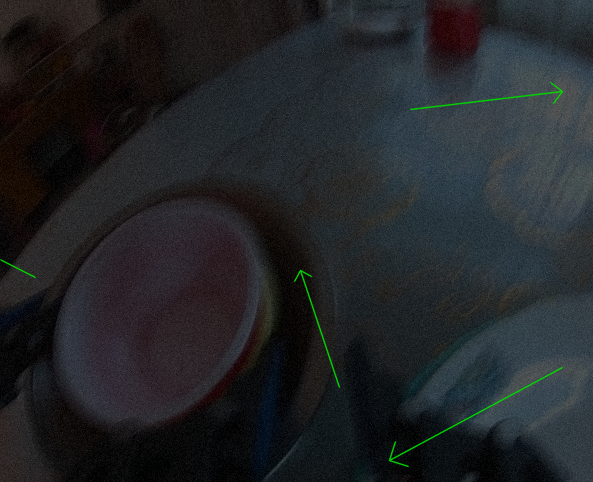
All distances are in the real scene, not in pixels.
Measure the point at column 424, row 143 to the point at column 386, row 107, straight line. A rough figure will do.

8 centimetres

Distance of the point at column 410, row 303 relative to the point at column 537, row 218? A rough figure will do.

12 centimetres

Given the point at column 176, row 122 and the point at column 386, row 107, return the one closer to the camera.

the point at column 386, row 107

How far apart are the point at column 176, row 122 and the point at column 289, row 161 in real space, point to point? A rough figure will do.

22 centimetres

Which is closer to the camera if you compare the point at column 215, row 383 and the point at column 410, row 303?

the point at column 215, row 383

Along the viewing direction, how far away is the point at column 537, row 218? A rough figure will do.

18 centimetres

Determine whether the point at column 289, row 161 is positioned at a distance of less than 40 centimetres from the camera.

yes

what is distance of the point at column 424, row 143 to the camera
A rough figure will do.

26 centimetres

